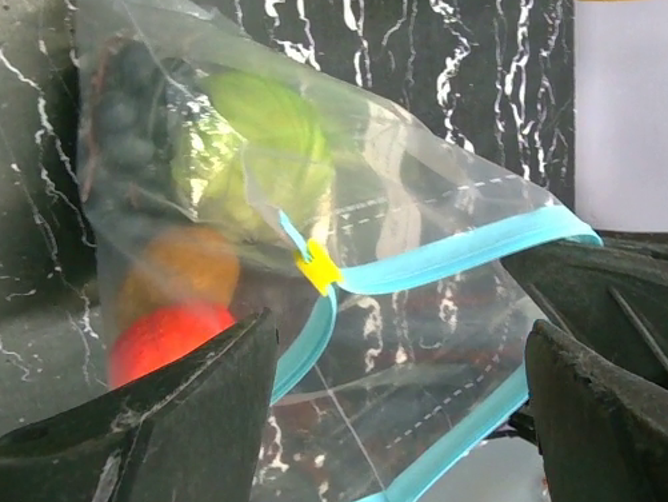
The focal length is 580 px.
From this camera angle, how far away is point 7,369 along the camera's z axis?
335mm

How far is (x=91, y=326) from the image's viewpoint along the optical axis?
0.359 m

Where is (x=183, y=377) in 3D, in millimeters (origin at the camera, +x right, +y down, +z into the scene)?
(-25, 21, 101)

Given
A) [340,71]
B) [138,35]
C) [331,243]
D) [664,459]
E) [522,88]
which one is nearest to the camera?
[664,459]

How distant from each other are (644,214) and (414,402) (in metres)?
0.598

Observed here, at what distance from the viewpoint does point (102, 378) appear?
370 mm

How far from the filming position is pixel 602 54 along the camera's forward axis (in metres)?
0.661

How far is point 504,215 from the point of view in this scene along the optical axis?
177mm

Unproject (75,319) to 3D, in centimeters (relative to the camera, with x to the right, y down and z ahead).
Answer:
(-14.8, 4.0, 35.2)

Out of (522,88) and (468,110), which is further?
(522,88)

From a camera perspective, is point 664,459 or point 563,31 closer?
point 664,459

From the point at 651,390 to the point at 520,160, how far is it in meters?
0.574

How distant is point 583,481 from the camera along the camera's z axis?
9.1 cm

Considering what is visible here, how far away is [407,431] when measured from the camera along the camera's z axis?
23.9cm

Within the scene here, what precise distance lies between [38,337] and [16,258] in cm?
4.7

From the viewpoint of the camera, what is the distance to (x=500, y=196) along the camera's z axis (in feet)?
0.598

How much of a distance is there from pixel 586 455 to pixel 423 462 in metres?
0.154

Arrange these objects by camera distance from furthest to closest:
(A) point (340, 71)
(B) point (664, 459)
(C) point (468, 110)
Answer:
(C) point (468, 110) → (A) point (340, 71) → (B) point (664, 459)

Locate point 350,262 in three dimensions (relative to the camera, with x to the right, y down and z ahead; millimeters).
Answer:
(5, 3, 172)

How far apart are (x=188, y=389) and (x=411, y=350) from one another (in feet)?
0.489

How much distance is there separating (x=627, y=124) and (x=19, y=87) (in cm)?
63.8

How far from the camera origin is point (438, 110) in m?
0.516

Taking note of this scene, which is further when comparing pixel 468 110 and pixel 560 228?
pixel 468 110
